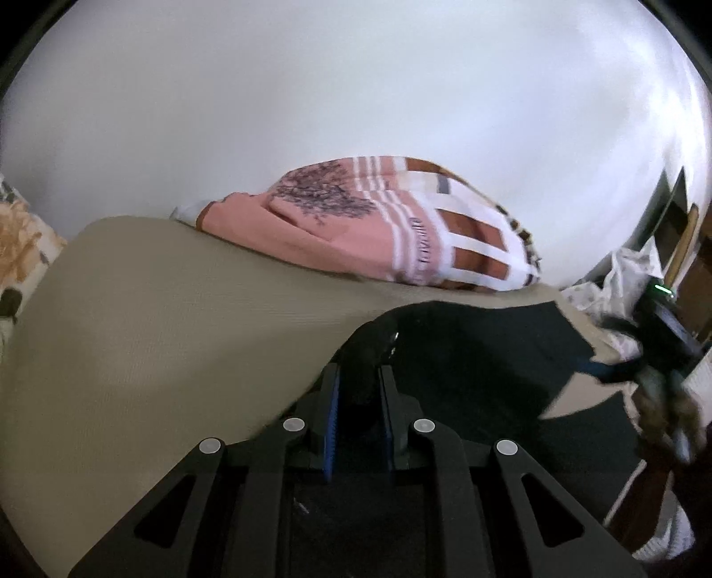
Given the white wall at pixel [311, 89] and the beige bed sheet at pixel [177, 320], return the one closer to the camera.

the beige bed sheet

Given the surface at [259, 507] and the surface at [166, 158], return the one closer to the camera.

the surface at [259, 507]

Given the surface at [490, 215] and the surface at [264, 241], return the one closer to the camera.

the surface at [264, 241]

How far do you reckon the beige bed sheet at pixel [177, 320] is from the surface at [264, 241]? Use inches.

6.1 in

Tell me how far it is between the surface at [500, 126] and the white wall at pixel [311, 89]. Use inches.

15.6 in

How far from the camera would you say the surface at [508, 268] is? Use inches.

18.2 in

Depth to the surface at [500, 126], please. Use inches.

17.3 in

